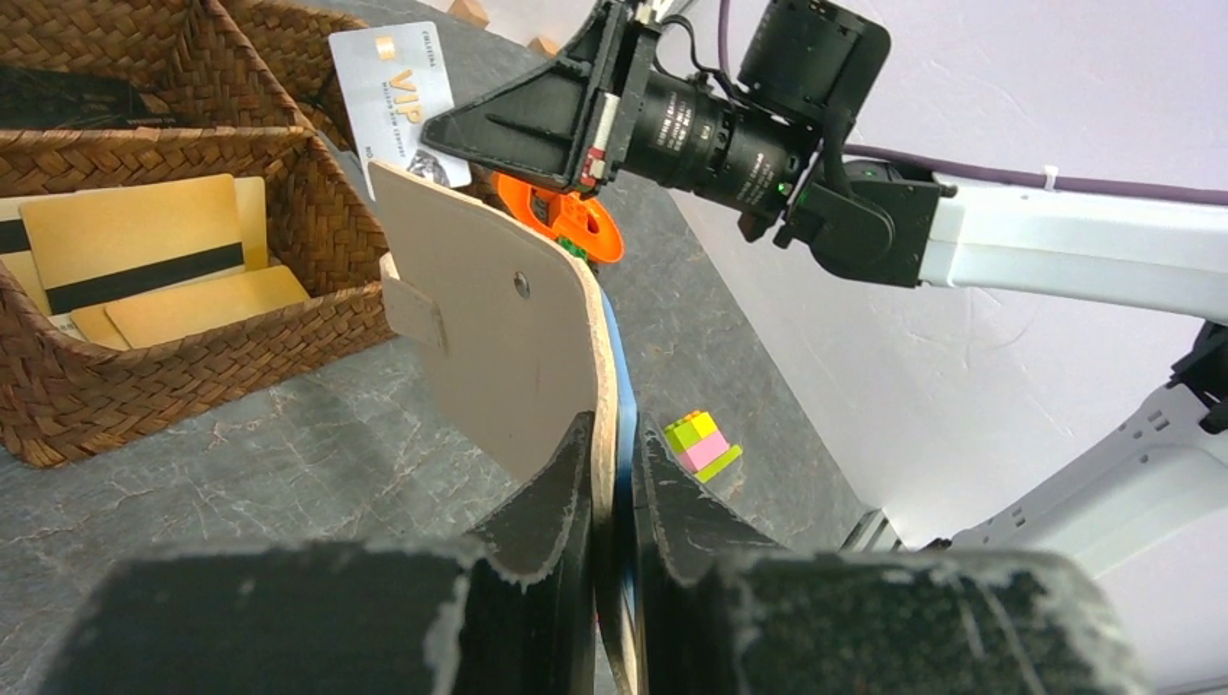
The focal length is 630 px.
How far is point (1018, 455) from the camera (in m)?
0.702
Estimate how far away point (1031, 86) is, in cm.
66.0
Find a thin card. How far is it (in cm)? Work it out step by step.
Location: (390, 57)
Endpoints: (351, 121), (452, 97)
Size in the image = √((452 − 351)² + (121 − 97)²) = 104 px
Real size ≈ 5.3 cm
Distance = focal length × real size / size in the image = 630 × 5.3 / 104 = 32.1 cm
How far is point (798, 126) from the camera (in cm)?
34.8
